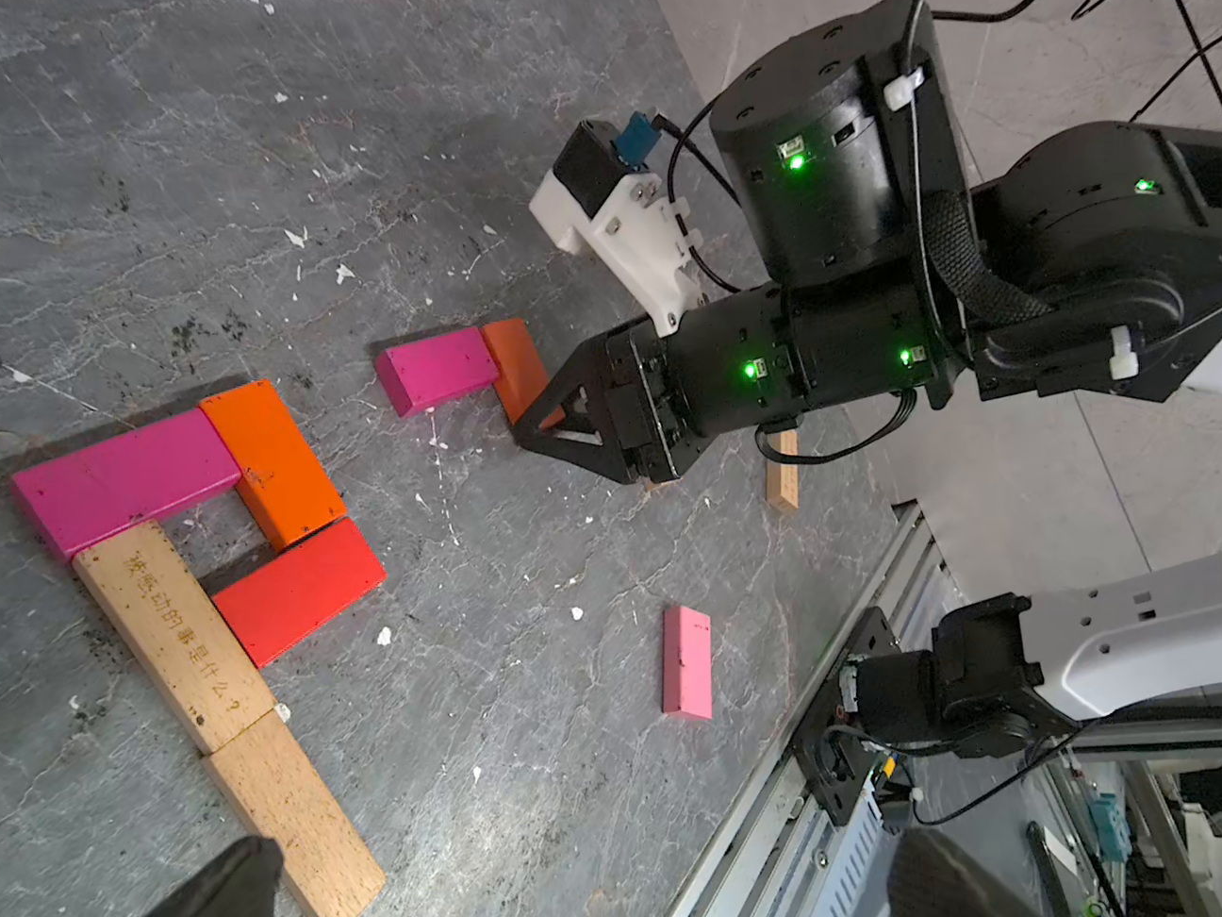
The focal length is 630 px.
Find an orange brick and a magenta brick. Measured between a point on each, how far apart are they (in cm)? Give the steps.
Orange brick: at (286, 490), depth ≈ 24.6 cm
Magenta brick: at (154, 470), depth ≈ 21.7 cm
Gap across the image ≈ 3.2 cm
Depth gap = 24.6 - 21.7 = 2.9 cm
Distance = √(gap across the image² + depth gap²) = √(3.2² + 2.9²) = 4.3 cm
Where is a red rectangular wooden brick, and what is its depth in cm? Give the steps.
Location: (292, 596)
Edge pixels: (279, 555), (323, 624)
Apparent span = √((323 - 279)² + (624 - 555)²) = 82 px
True span ≈ 2.9 cm
Depth = focal length · true span / apparent span = 630 · 2.9 / 82 = 22.3 cm
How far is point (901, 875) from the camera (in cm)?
9.5
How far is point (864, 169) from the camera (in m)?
0.200
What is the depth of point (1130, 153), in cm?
19.3
